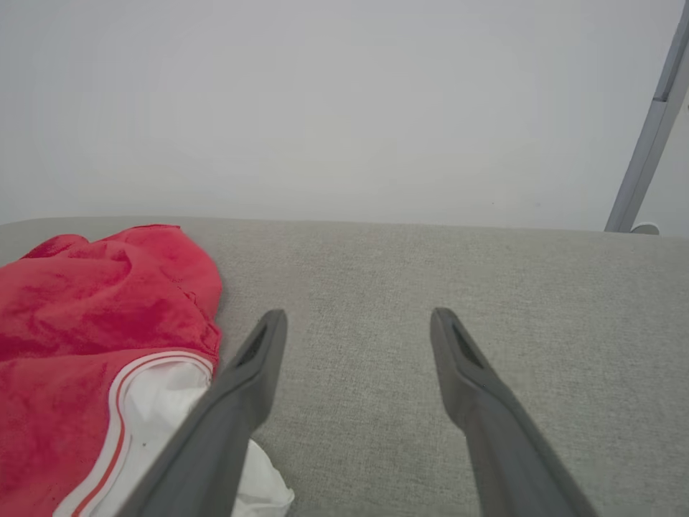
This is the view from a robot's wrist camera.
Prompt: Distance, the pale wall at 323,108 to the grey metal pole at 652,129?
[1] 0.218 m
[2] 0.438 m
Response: 2

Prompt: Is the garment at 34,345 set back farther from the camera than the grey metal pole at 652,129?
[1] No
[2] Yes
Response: 1

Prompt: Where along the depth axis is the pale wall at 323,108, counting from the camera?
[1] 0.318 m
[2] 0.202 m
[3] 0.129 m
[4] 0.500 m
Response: 4

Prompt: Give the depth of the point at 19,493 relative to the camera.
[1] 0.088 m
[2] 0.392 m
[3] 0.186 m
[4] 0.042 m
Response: 3

